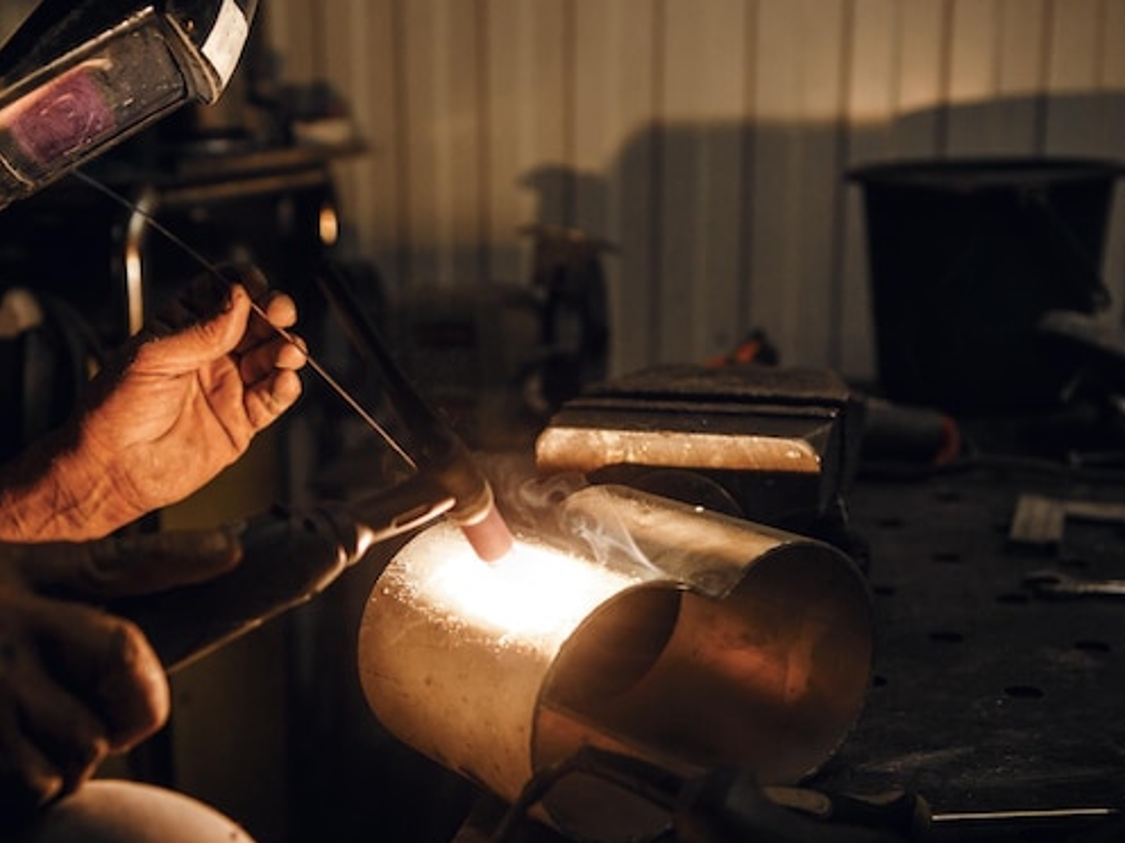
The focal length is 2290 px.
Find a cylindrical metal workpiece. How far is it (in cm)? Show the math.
Position in the image: (618, 653)
Opposite edges: (359, 662), (867, 644)
Size in the image = sqrt((867 - 359)**2 + (662 - 644)**2) = 508 px
Actual size ~ 24.1 cm
Distance from the camera = focal length * actual size / size in the image = 2290 * 24.1 / 508 = 108.6 cm
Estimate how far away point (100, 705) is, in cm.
91.2
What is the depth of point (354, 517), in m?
0.95
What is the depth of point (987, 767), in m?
1.12
